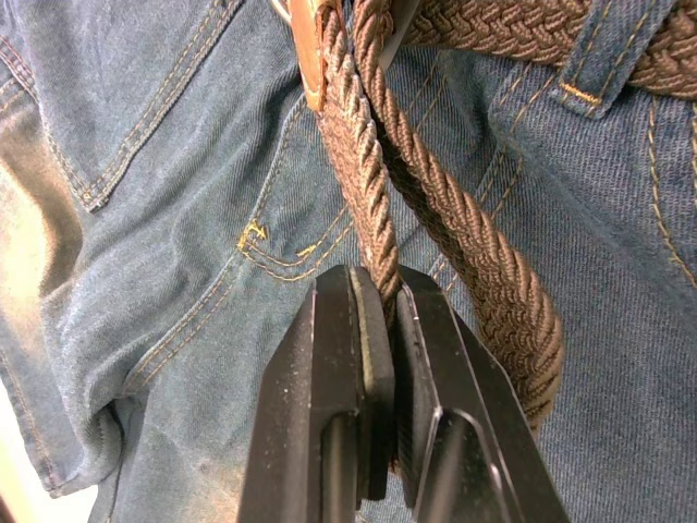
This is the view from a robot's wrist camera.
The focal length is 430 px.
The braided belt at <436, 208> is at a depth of 0.09 metres.
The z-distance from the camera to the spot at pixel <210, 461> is 0.22 metres.
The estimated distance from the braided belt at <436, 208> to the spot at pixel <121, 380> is 0.21 metres.
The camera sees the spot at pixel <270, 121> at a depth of 0.17 metres.
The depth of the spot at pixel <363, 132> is 0.08 metres.
